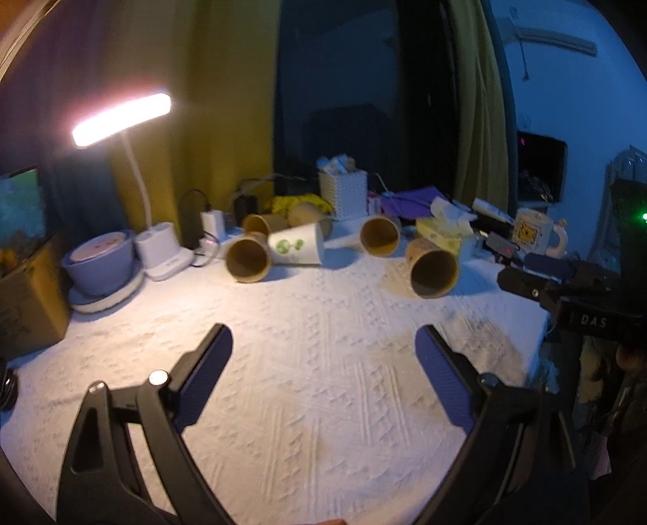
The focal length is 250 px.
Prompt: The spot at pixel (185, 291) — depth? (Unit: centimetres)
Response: ~35.1 cm.

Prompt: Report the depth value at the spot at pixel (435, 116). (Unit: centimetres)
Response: ~92.8 cm.

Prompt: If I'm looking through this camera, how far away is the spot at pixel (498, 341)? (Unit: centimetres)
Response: ~23.1 cm.

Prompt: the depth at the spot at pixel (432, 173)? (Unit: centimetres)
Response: ~105.1 cm.

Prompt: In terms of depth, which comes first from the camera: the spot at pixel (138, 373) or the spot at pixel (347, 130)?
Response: The spot at pixel (138, 373).

